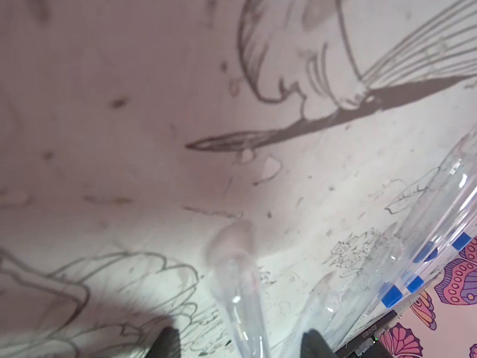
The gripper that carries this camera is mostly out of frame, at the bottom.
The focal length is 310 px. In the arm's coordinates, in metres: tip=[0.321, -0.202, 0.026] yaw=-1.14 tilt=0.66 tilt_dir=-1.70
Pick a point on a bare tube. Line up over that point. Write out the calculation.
Bare tube: pixel (239, 298)
Going straight down, the gripper lands at: (222, 309)
Offset right in the image: about 0.005 m
Offset up in the image: about 0.002 m
Image right, in the arm's axes = (cos(yaw), sin(yaw)) = (cos(-1.14), sin(-1.14)) = (0.418, -0.909)
Image up, in the arm's axes = (-sin(yaw), cos(yaw)) = (0.909, 0.418)
Move = offset right * image right + offset up * image up = 0.005 * (0.418, -0.909) + 0.002 * (0.909, 0.418) = (0.004, -0.004) m
New position = tip + move = (0.321, -0.202) + (0.004, -0.004) = (0.325, -0.206) m
Distance to move = sqrt(0.004^2 + (-0.004)^2) = 0.006 m
Lined up already (within 0.02 m)? 0.006 < 0.02, so yes
